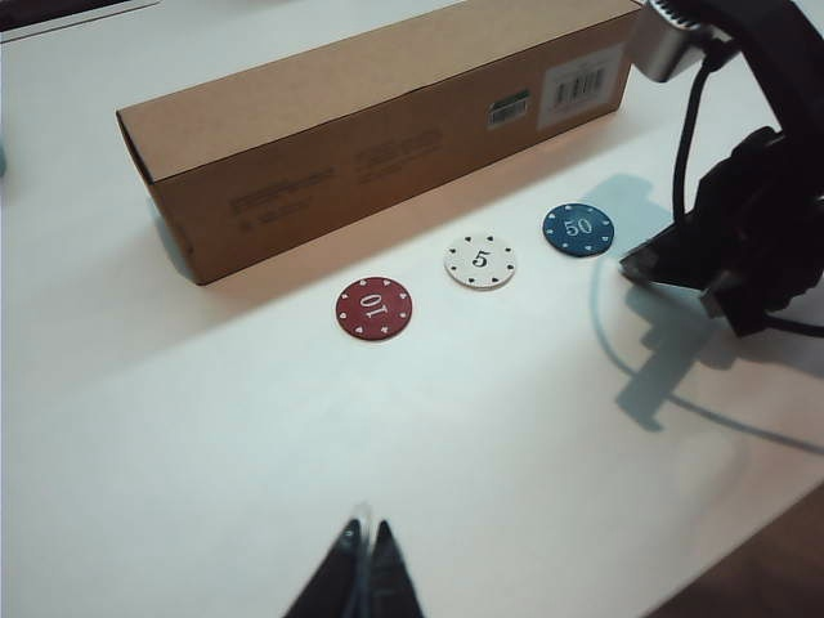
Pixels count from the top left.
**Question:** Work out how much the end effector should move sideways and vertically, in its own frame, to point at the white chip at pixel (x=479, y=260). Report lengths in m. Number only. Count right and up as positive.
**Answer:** 0.037, -0.047

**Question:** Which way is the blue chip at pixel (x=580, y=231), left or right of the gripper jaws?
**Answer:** right

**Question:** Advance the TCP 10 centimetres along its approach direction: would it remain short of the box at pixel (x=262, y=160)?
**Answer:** yes

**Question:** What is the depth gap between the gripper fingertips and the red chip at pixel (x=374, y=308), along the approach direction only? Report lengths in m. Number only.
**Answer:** 0.189

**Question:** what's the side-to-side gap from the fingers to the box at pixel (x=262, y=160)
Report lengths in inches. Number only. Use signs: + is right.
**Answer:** -2.6

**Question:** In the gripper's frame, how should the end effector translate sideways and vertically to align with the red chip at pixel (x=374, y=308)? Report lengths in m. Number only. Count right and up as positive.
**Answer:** -0.017, -0.060

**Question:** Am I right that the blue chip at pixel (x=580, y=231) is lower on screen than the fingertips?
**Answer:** no

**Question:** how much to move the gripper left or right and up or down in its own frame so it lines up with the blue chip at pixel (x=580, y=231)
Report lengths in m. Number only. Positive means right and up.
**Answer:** 0.093, -0.038

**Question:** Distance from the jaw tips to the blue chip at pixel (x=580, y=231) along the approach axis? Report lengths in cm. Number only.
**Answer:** 23.7

